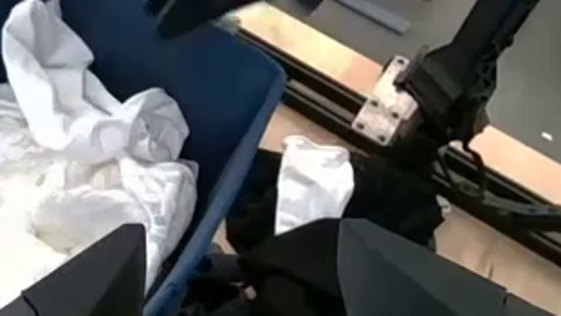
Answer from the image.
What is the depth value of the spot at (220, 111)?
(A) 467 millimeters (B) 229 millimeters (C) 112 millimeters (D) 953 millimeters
(A) 467 millimeters

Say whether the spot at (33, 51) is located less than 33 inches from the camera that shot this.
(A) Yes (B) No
(A) Yes

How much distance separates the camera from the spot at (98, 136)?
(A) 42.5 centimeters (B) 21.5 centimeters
(A) 42.5 centimeters

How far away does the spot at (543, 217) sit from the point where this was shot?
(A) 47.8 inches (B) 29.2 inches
(B) 29.2 inches

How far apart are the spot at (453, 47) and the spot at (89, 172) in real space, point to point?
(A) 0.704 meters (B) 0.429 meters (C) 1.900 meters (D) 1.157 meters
(B) 0.429 meters

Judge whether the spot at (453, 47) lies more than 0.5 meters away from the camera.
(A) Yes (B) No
(A) Yes

